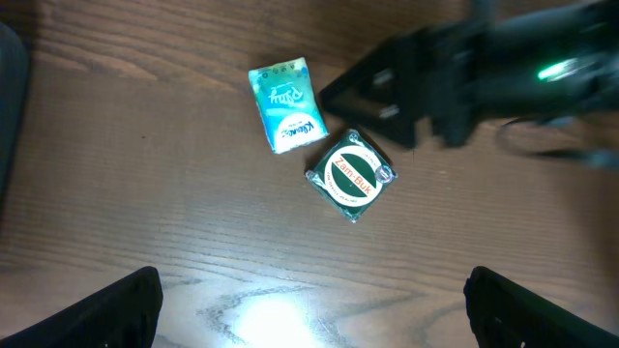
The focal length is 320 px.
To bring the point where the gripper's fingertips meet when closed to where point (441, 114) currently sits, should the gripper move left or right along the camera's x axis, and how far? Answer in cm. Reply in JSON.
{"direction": "right", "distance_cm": 7.1}

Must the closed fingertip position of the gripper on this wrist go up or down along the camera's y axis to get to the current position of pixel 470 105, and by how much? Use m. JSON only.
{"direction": "up", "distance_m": 0.073}

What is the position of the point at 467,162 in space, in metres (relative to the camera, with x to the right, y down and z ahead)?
(0.163, -0.013, 0.330)

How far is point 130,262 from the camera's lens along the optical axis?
290mm

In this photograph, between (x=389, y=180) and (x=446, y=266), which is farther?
(x=446, y=266)

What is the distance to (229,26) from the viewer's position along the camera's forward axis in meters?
0.30

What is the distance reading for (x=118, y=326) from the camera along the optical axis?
0.265 ft

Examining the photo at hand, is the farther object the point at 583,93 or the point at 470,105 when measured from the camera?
the point at 470,105

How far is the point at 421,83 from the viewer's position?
6.73 inches

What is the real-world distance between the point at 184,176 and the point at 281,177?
0.09 m

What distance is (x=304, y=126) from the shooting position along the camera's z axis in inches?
10.97

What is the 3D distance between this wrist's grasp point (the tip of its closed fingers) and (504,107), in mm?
149

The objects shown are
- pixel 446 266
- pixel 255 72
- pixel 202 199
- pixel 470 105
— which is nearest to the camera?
pixel 470 105

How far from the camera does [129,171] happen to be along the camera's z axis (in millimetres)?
289

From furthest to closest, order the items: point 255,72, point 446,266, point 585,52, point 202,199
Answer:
point 446,266 > point 202,199 > point 255,72 > point 585,52

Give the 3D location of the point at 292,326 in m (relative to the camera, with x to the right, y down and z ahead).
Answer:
(-0.020, 0.150, 0.309)

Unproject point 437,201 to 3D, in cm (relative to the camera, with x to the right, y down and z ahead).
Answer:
(13.0, 2.8, 32.6)

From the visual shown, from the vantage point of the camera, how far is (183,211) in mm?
295

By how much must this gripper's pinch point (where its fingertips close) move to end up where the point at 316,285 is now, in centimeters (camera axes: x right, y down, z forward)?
(0.5, 7.6, 21.6)

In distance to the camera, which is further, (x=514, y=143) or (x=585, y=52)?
(x=514, y=143)

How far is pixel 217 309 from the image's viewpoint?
29.9 cm

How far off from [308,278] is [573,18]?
10.74 inches

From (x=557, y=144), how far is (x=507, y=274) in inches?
6.04

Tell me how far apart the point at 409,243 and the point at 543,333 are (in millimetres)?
270

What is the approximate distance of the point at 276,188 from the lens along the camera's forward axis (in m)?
0.31

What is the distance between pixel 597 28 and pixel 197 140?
28.7 centimetres
